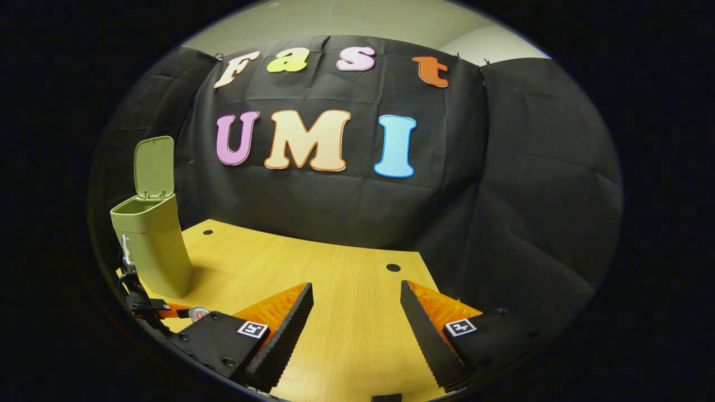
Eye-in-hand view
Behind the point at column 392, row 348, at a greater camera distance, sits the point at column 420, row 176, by 36.8cm.
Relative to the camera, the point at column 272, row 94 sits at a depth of 58.7cm.
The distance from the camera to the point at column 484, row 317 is 6.6cm.
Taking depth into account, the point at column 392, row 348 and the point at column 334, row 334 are 12.2cm apart.
